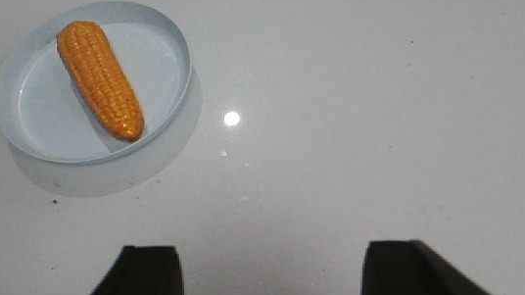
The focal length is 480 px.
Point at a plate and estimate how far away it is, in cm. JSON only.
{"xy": [43, 116], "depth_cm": 45.1}
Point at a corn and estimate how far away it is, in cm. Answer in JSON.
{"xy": [84, 49], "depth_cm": 43.2}
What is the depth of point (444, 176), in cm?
39.0
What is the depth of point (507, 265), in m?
0.353
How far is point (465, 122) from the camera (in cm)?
41.1
